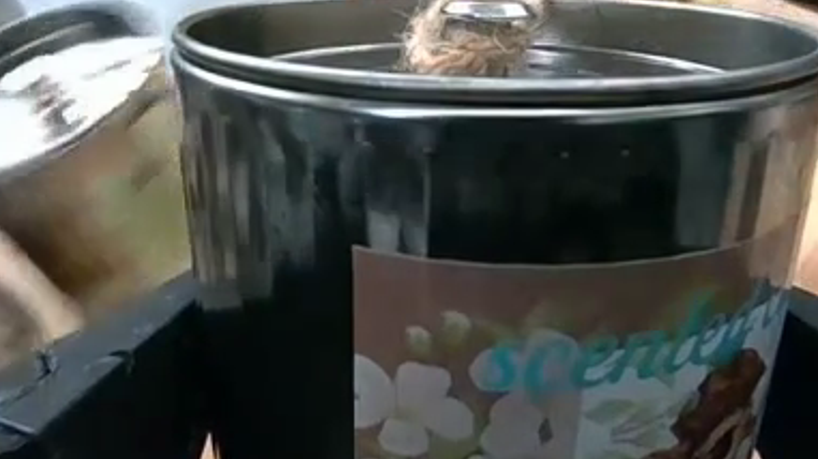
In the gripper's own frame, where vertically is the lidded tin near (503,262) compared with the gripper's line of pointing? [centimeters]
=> Target offset 2.9 centimetres up.
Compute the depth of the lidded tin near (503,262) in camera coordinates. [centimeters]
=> About 6.1 centimetres.
